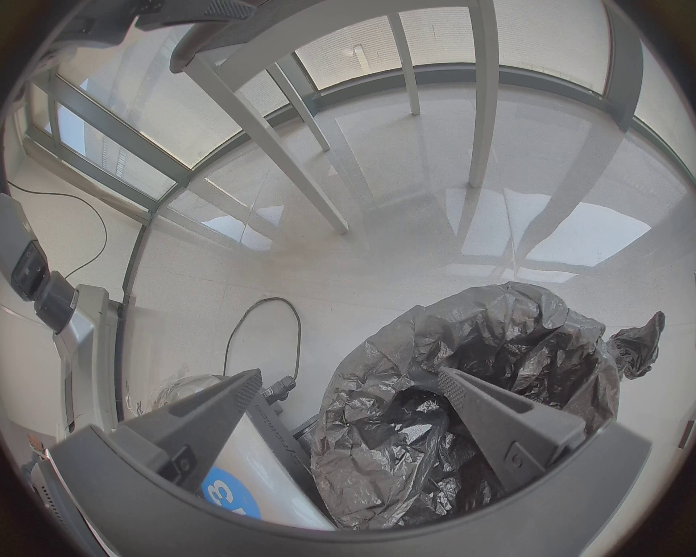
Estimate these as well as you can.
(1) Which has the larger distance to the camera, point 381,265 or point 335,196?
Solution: point 335,196
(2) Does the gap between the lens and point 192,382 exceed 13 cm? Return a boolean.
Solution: True
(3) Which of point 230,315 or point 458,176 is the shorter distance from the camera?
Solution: point 458,176
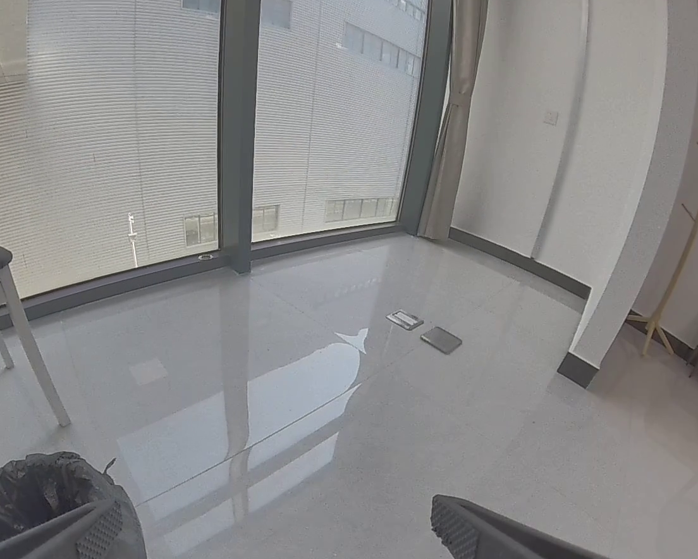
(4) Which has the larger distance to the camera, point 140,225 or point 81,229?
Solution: point 140,225
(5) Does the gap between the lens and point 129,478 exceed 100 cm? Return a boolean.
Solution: False
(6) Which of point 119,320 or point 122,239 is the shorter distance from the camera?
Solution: point 119,320
